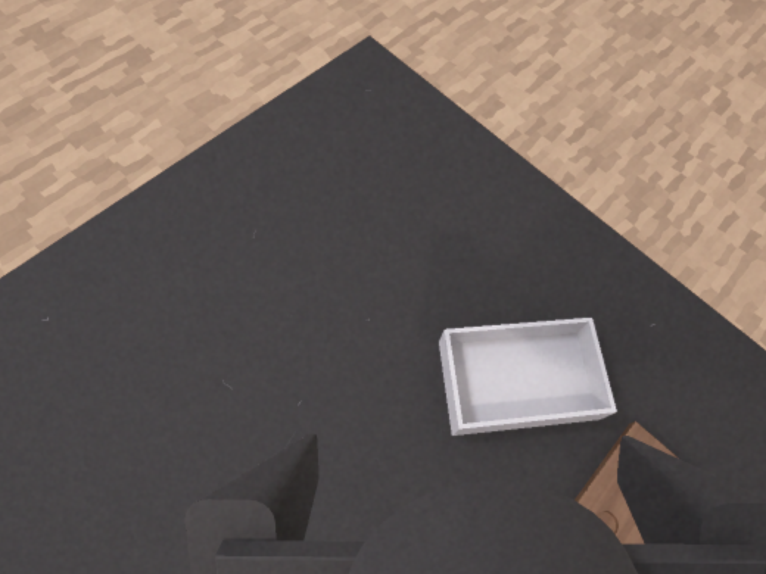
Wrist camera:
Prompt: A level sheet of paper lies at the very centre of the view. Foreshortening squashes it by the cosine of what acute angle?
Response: 24 deg

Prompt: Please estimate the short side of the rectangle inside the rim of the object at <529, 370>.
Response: 5.8 centimeters

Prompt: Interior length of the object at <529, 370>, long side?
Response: 9.6 centimeters

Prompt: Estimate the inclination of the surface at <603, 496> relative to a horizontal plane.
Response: 0 deg

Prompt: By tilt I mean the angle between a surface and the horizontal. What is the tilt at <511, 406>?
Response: 0 deg

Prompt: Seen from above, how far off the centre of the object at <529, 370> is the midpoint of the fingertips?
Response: 9.9 centimeters

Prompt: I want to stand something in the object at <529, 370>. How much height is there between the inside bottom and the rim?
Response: 2.4 centimeters

